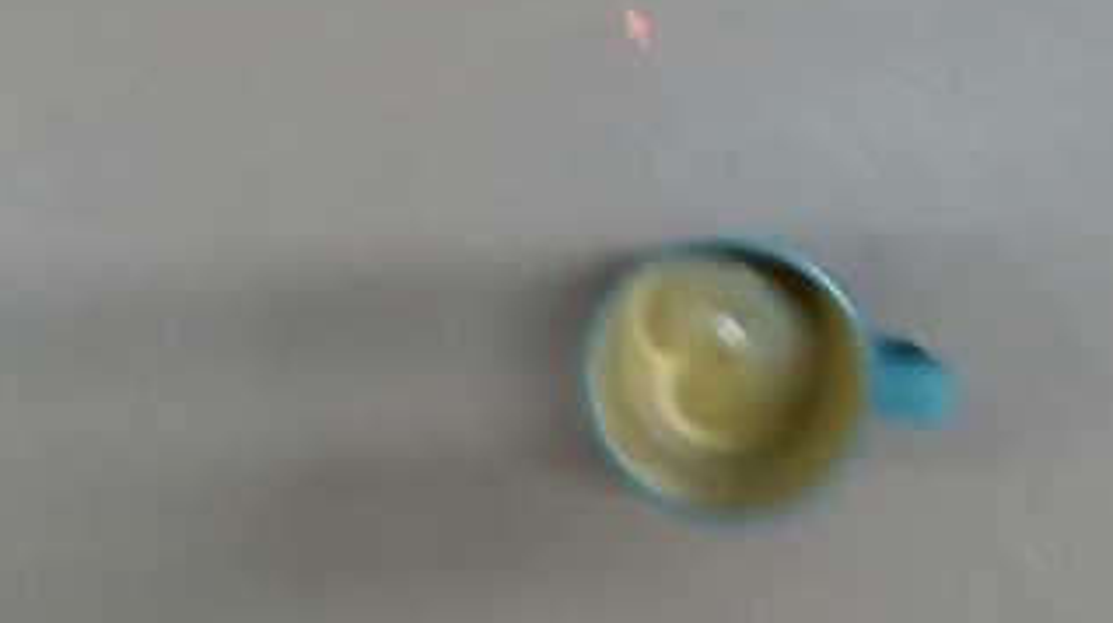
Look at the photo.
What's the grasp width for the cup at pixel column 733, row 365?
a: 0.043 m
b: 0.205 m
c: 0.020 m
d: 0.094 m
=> d
